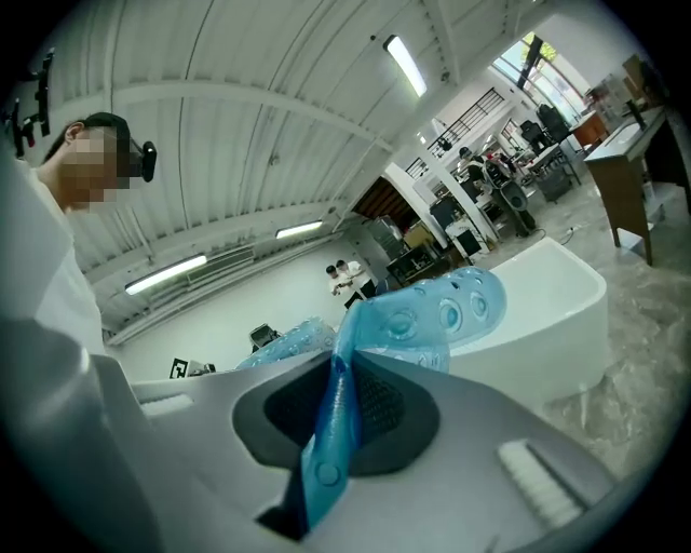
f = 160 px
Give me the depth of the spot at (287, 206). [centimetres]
274.1
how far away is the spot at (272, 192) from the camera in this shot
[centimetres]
220.1
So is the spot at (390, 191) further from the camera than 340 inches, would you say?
No
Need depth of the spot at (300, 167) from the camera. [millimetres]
2112
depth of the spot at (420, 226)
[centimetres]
321.0
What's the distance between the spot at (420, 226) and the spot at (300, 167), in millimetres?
2574
